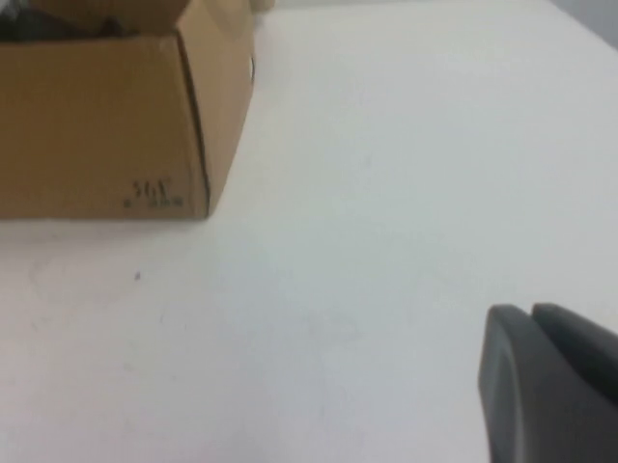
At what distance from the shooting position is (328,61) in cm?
57.0

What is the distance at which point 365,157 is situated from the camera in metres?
0.43

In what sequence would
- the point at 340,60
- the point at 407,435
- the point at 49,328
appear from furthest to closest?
1. the point at 340,60
2. the point at 49,328
3. the point at 407,435

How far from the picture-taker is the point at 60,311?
0.31m

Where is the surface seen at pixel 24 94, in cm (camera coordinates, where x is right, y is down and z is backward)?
(-14.9, -7.8, -31.7)

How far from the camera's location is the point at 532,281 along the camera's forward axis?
1.046ft

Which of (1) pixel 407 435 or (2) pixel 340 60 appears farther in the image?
(2) pixel 340 60

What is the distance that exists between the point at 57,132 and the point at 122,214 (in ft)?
0.21

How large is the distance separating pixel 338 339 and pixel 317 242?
0.08 m

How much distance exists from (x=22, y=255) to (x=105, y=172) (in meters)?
0.07

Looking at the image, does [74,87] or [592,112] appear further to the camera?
[592,112]

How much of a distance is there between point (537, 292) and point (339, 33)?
41.1cm

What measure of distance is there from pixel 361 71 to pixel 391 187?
197 millimetres

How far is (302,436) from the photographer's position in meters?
0.25

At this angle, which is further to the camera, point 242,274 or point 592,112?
point 592,112

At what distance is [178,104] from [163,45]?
0.108ft

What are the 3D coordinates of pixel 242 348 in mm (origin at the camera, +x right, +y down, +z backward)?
(-29, 55, -287)

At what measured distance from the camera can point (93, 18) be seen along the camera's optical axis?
49.7 centimetres

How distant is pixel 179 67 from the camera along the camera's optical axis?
0.30 meters

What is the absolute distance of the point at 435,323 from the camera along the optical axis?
29.6 centimetres

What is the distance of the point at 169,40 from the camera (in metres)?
0.29

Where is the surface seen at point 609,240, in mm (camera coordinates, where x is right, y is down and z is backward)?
(181, 2, -343)

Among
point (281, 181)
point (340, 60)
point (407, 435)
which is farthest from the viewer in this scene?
point (340, 60)
